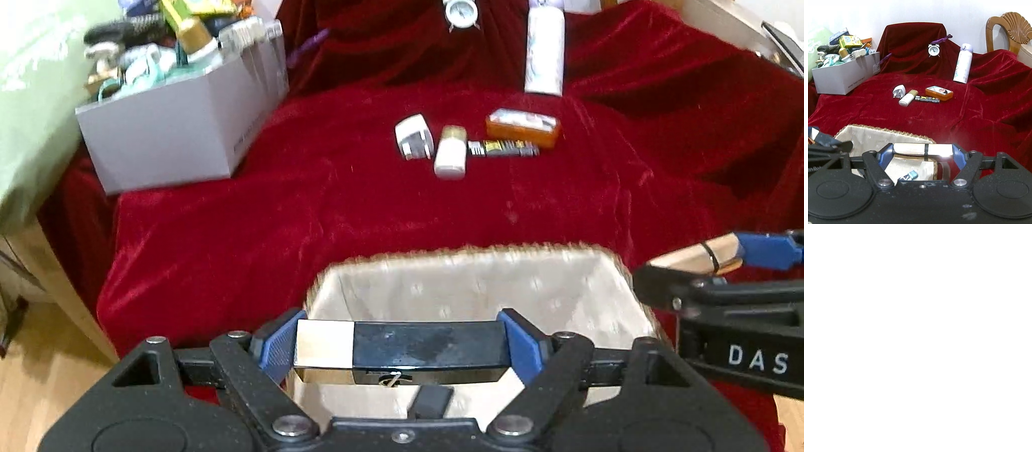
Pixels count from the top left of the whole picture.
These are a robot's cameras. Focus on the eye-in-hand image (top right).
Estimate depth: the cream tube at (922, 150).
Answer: 126mm
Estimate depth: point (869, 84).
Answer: 509mm
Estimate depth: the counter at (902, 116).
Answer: 347mm
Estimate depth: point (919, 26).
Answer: 489mm
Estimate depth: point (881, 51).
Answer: 612mm
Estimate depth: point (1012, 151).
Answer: 256mm
